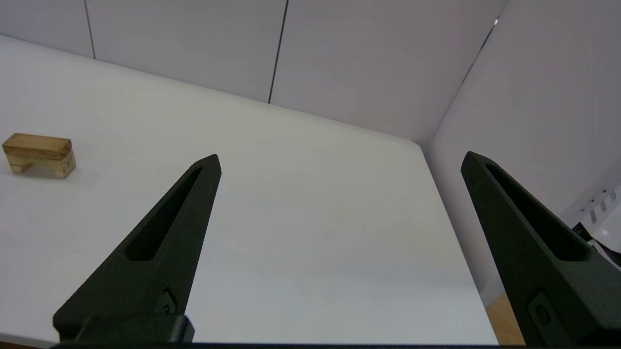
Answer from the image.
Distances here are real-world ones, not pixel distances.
Distance, pixel (448, 325) to pixel (207, 90)? A rough figure will do.
Best guess: 670 millimetres.
Distance, pixel (119, 101) to pixel (457, 92)? A rough figure will do.
Best guess: 731 millimetres.
Distance, pixel (144, 333) to pixel (248, 82)? A rough figure will do.
Best guess: 686 millimetres.
Quick one: depth of pixel (457, 92)? A rough figure will do.
About 669 millimetres.
